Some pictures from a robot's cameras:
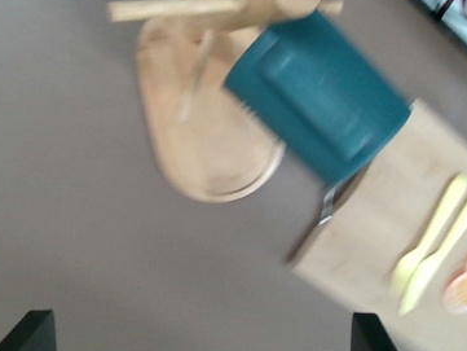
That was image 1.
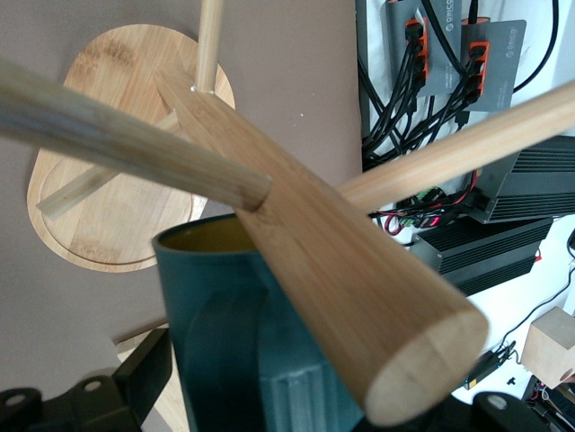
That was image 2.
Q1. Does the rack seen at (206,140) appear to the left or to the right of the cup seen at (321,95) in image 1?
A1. left

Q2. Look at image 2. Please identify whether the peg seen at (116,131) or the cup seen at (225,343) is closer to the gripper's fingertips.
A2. cup

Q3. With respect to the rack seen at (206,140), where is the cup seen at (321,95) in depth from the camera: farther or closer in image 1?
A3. closer

